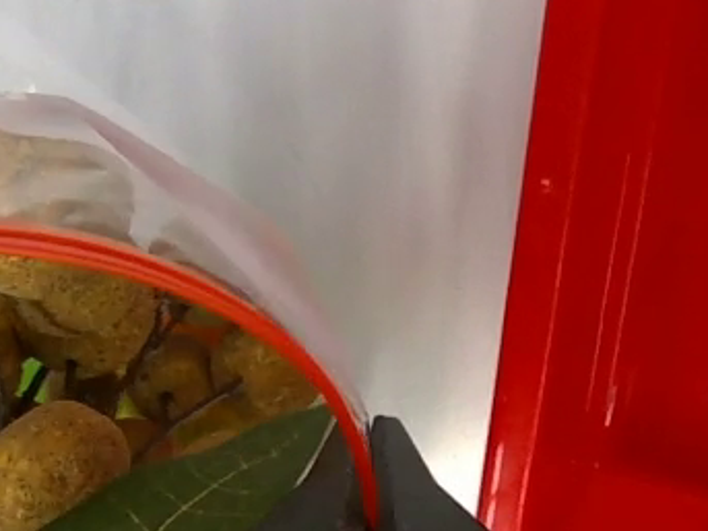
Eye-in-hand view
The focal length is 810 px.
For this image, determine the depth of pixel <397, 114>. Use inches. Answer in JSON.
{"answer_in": 11.4}

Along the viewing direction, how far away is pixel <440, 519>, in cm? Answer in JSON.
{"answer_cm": 9.2}

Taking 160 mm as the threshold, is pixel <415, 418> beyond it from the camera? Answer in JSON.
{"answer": true}

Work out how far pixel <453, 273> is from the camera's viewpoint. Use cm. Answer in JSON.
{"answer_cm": 28.5}

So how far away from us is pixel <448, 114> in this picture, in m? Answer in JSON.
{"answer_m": 0.281}

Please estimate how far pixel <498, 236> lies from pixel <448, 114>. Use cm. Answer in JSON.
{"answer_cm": 4.5}

